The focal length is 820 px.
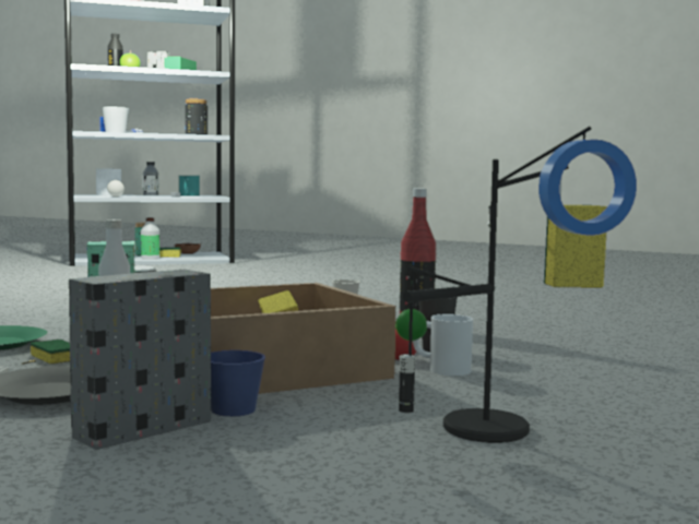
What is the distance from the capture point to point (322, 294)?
5.074 feet

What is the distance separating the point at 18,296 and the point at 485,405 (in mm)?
1470

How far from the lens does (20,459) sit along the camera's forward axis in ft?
3.087

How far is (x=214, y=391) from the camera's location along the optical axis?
1.116 meters

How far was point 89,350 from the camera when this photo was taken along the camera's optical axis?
97.0cm

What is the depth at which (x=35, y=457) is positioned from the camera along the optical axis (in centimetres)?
94.5

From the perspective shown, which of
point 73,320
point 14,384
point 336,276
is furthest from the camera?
point 336,276

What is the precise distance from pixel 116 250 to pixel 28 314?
37.5 centimetres

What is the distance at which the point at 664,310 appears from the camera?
6.825 feet

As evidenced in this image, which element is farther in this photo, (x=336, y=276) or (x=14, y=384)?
(x=336, y=276)

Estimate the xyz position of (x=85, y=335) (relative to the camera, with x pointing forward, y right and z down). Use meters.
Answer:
(0.973, -0.313, 0.087)

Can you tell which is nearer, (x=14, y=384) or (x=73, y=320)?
(x=73, y=320)

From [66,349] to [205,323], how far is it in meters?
0.454

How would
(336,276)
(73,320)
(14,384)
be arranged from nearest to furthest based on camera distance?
(73,320) → (14,384) → (336,276)

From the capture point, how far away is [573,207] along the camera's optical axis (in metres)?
1.068

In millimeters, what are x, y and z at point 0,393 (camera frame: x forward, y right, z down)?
(1173, -500, 188)

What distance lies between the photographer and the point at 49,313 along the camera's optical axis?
1874mm

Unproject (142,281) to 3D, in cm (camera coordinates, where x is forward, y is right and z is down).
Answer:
(100.0, -25.2, 2.3)

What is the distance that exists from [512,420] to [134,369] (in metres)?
0.487

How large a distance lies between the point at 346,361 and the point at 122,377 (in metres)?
0.409

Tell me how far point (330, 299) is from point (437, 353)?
0.245m

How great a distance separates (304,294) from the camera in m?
1.572
